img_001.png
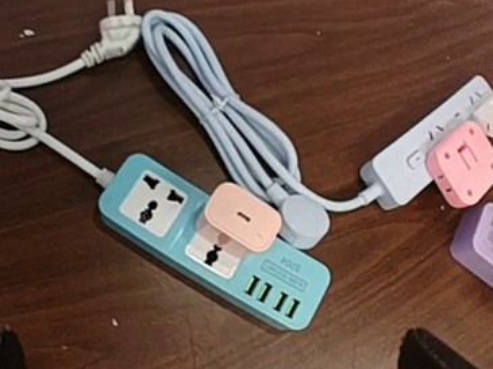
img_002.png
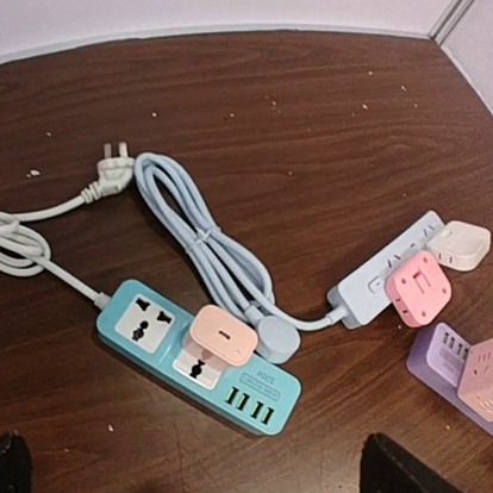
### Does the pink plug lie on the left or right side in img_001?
Right

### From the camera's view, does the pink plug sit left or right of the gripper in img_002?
Right

